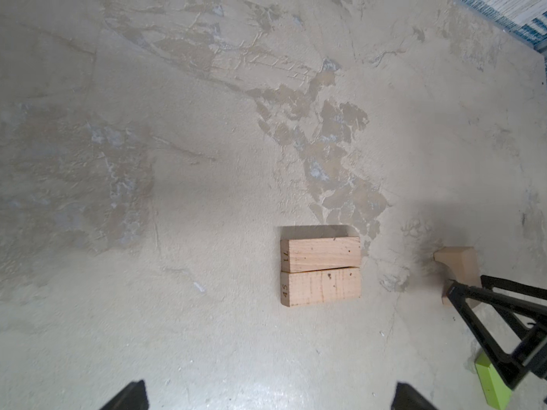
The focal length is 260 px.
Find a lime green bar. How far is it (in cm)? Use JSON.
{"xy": [498, 393], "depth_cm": 32.2}
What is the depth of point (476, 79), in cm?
37.8
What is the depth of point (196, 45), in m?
0.199
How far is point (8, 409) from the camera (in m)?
0.141
